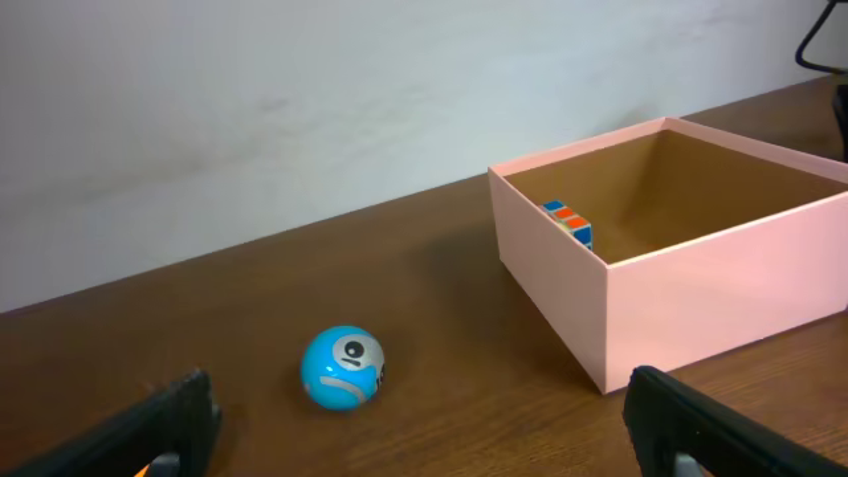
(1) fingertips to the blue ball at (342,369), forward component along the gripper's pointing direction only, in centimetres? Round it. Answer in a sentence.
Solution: Ignoring sideways offset, the blue ball at (342,369) is ahead of the fingertips along the gripper's pointing direction by 15 centimetres.
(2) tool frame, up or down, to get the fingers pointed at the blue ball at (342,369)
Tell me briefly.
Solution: You'd move down.
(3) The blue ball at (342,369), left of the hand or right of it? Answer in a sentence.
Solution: The lateral correction needed for the blue ball at (342,369) is to the left.
